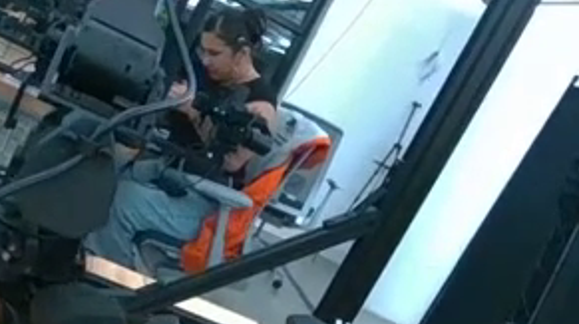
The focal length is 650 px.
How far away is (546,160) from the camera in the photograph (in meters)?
2.59

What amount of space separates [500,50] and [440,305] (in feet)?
7.12

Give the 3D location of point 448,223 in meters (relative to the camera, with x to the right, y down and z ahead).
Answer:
(0.800, 0.328, 3.494)

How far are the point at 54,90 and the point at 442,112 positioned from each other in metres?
0.42

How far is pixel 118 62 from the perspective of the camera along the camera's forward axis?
437mm

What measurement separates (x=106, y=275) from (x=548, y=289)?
507mm

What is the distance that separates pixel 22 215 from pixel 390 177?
16.95 inches

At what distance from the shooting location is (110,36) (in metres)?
0.44

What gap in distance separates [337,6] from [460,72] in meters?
3.00

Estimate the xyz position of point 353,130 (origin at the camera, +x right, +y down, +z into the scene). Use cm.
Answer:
(32.7, -16.4, 366.9)

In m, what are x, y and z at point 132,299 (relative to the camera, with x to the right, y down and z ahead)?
(-0.172, 0.150, 0.682)

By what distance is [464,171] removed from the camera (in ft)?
11.46

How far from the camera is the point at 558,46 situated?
3510 mm

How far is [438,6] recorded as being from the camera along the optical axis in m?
3.69

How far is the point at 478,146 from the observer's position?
11.456 feet

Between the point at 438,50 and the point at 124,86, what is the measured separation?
3437 mm

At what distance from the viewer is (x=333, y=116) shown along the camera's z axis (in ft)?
11.97

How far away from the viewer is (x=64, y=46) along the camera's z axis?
0.43 meters
